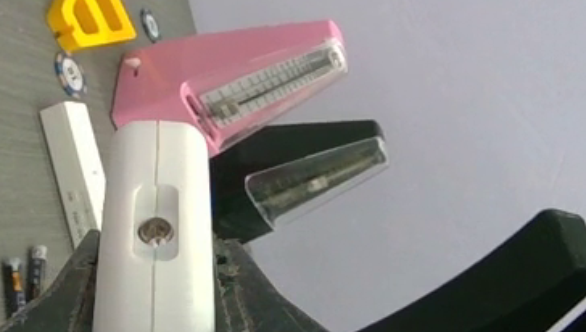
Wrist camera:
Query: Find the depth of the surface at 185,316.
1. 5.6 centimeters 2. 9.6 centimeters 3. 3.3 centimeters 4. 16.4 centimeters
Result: 2. 9.6 centimeters
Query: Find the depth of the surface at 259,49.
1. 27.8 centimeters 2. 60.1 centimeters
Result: 2. 60.1 centimeters
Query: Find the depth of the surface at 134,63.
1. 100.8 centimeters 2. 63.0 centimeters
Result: 2. 63.0 centimeters
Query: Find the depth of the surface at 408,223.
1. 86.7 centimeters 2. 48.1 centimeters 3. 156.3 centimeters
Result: 1. 86.7 centimeters
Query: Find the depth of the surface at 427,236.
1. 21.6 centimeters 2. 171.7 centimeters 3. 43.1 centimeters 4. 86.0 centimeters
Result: 4. 86.0 centimeters
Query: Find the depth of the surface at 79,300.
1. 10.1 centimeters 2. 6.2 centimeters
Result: 1. 10.1 centimeters
